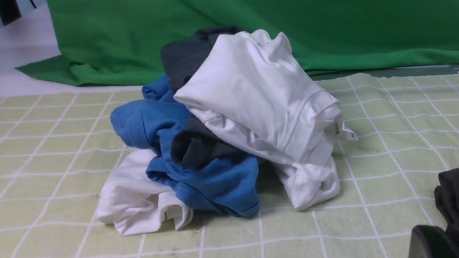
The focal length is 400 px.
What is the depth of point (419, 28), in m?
0.627
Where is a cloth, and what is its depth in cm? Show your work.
Pixel: (139, 202)
Opposite edges: (105, 223), (163, 185)
Apparent size = √((163 - 105)² + (223 - 185)²) = 69 px
True size ≈ 5.6 cm
Distance = focal length · true size / apparent size = 400 · 5.6 / 69 = 32.5 cm
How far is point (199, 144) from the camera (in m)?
0.319
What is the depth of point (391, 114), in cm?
50.1
